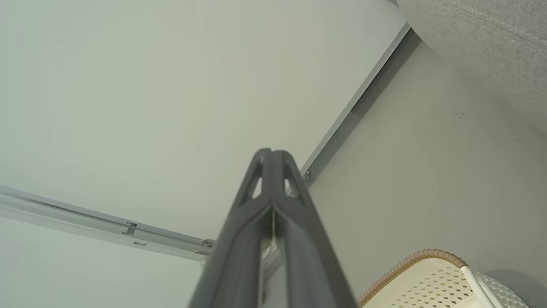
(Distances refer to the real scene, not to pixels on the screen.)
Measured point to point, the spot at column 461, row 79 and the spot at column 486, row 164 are 19.3 cm apart.
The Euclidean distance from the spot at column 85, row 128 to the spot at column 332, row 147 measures 72.1 cm.
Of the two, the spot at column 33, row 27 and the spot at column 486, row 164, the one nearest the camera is the spot at column 486, row 164.
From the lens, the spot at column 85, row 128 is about 81.3 cm away.
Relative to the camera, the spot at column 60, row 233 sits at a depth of 84.2 cm.
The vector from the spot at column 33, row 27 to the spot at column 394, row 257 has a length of 92.9 cm.
